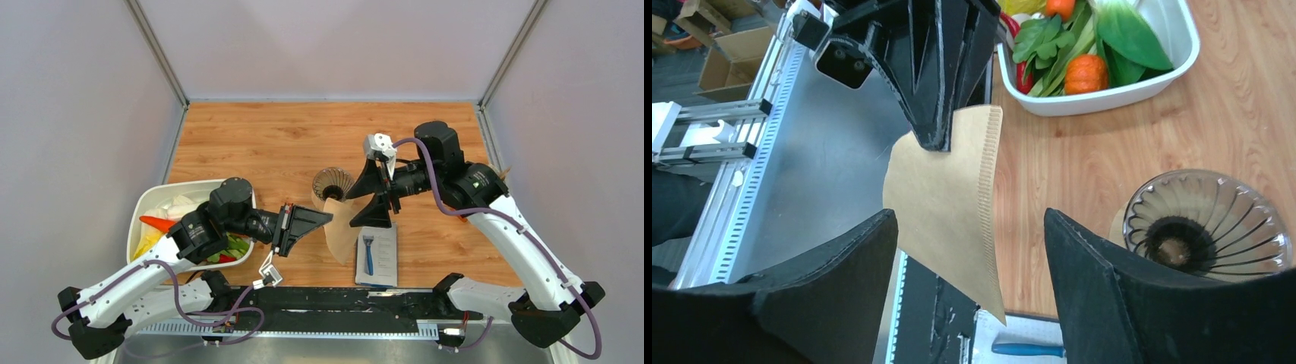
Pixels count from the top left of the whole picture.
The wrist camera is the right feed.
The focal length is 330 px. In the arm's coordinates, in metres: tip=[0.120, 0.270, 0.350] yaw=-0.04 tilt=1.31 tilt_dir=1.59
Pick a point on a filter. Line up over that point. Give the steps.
Filter: at (948, 204)
Where the gripper would land: (958, 221)
Gap right in the image ≈ -0.005 m
Gap up in the image ≈ 0.009 m
Image right, in the arm's axes = (cos(yaw), sin(yaw)) = (cos(-0.04), sin(-0.04)) = (0.999, -0.040)
Image up, in the arm's axes = (-sin(yaw), cos(yaw)) = (0.040, 0.999)
Move = gap right · image right + gap up · image up = -0.005 · (0.999, -0.040) + 0.009 · (0.040, 0.999) = (-0.005, 0.009) m
New position = tip + move = (0.120, 0.270) + (-0.005, 0.009) = (0.115, 0.279) m
Distance to move = √((-0.005)² + 0.009²) = 0.010 m
Lined up already (within 0.02 m)? 0.010 < 0.02, so yes
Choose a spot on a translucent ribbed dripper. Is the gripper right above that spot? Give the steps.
Translucent ribbed dripper: at (1207, 219)
Where the gripper would land: (958, 221)
Gap right in the image ≈ 0.180 m
Gap up in the image ≈ 0.042 m
Image right, in the arm's axes = (cos(yaw), sin(yaw)) = (cos(-0.04), sin(-0.04)) = (0.999, -0.040)
Image up, in the arm's axes = (-sin(yaw), cos(yaw)) = (0.040, 0.999)
Move = gap right · image right + gap up · image up = 0.180 · (0.999, -0.040) + 0.042 · (0.040, 0.999) = (0.181, 0.035) m
New position = tip + move = (0.120, 0.270) + (0.181, 0.035) = (0.301, 0.305) m
Distance to move = √(0.181² + 0.035²) = 0.184 m
Lined up (within 0.02 m)? 0.184 ≥ 0.02, so no
